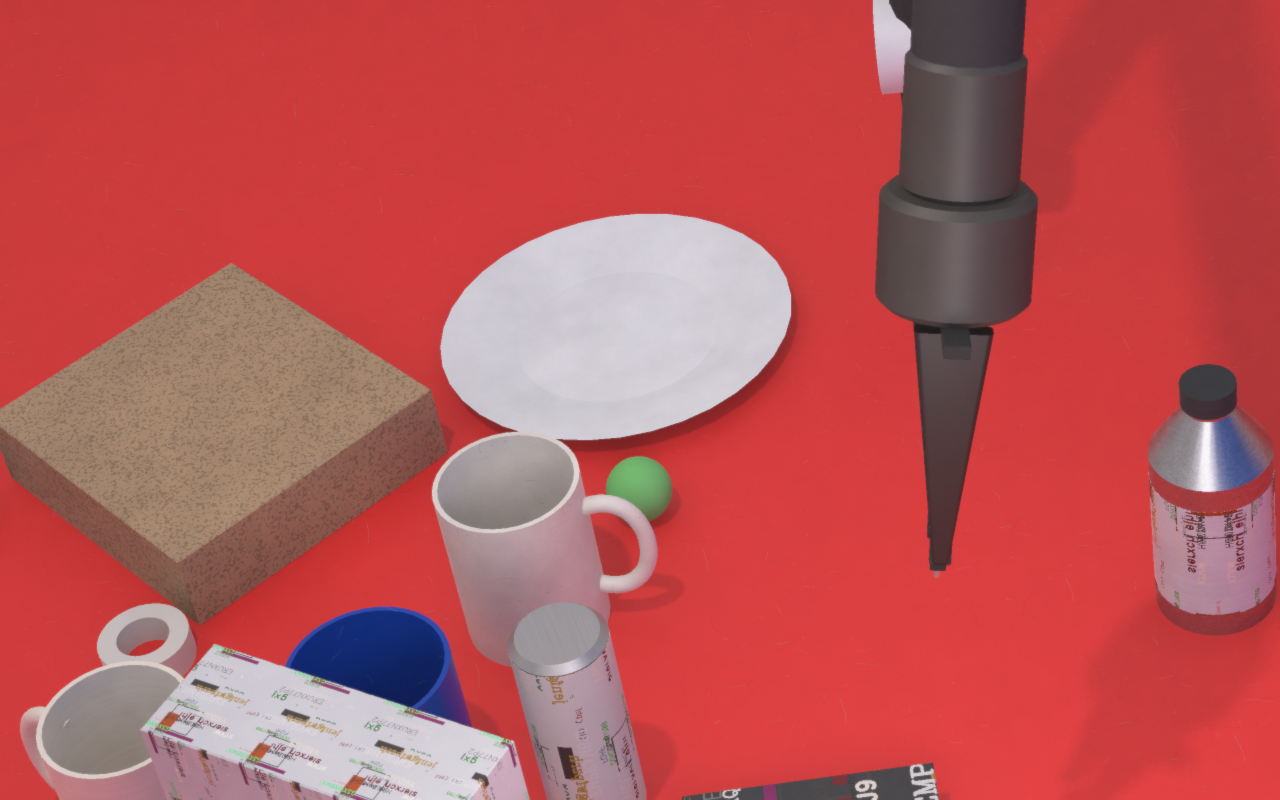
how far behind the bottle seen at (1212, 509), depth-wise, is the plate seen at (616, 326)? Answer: 0.35 m
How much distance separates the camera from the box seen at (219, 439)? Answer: 1.76 m
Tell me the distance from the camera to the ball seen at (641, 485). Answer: 1.70 m
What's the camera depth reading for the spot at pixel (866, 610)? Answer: 1.64 m
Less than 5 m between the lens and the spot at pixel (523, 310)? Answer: yes
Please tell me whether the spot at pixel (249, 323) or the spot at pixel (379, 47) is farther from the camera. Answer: the spot at pixel (379, 47)
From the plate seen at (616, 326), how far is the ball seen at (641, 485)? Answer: 0.20 m
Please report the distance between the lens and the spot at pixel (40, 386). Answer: 1.83 m
